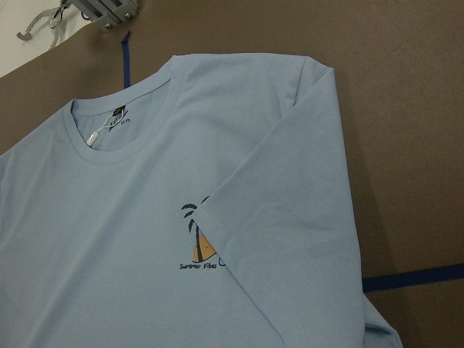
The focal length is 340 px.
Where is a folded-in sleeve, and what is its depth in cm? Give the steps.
Pixel: (278, 221)
Endpoints: (196, 221), (350, 199)
Size in the image = √((350 - 196)² + (221 - 199)²) = 156 px
Physical size ≈ 14.4 cm
Distance from the camera = focal length × physical size / size in the image = 340 × 14.4 / 156 = 31.4 cm
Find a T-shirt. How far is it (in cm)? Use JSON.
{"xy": [199, 228], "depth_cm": 32.8}
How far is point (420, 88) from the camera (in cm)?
27.9
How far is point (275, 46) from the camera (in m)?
0.350
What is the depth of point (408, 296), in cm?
24.2
